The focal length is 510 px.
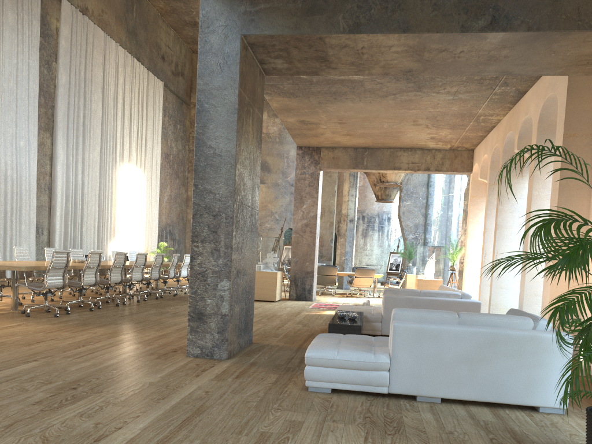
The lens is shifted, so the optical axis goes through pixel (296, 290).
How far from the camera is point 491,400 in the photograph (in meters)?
3.96

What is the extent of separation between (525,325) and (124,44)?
2040 centimetres

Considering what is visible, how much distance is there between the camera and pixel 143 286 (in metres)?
15.0

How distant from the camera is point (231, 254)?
17.0ft

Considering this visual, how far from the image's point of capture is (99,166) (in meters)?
18.2

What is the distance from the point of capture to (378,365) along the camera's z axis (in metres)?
4.05

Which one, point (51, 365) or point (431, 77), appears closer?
point (51, 365)

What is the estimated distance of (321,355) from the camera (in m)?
4.12

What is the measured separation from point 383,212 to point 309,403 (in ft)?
74.9

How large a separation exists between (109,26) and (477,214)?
49.5 feet

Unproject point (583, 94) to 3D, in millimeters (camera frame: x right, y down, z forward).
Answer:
(3513, -2396, 6206)

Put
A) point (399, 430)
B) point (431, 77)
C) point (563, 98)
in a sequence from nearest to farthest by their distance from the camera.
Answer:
point (399, 430) < point (563, 98) < point (431, 77)

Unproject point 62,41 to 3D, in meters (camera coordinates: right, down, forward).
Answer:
(-7.20, -7.68, 15.68)

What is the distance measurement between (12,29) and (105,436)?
14.7m

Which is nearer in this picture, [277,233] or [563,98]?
[563,98]

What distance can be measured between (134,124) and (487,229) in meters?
15.6

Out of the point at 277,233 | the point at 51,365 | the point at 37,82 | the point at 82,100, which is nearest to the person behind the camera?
the point at 51,365

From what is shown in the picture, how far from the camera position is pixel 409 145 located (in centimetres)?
1192

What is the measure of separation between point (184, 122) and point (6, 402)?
2499cm

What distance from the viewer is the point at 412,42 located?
197 inches

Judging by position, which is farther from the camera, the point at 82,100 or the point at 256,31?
the point at 82,100

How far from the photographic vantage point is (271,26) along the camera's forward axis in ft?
16.4

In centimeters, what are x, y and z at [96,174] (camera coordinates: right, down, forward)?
(-707, -413, 1804)
